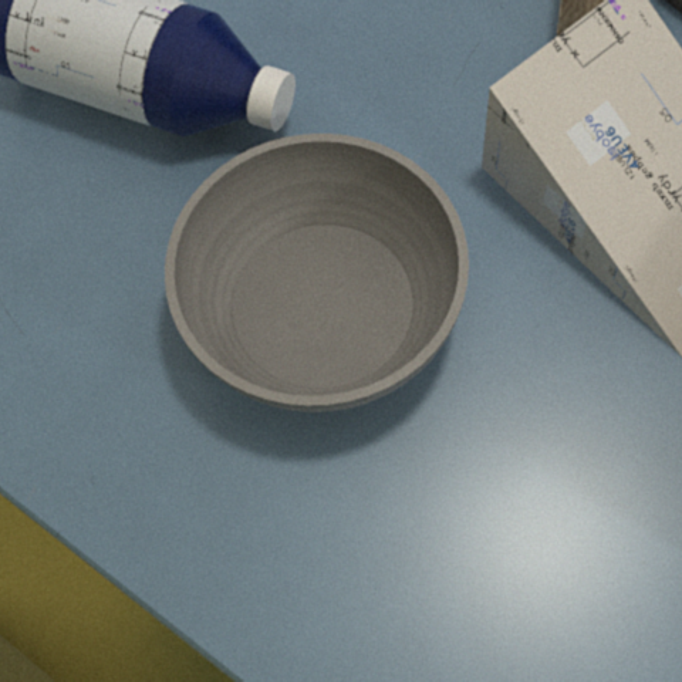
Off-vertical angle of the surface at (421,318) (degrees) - 38°
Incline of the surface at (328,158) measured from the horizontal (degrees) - 75°
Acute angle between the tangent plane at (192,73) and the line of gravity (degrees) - 46°
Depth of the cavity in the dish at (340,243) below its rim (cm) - 4.5 cm
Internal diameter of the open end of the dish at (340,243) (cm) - 13.1 cm
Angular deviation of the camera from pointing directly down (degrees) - 24°
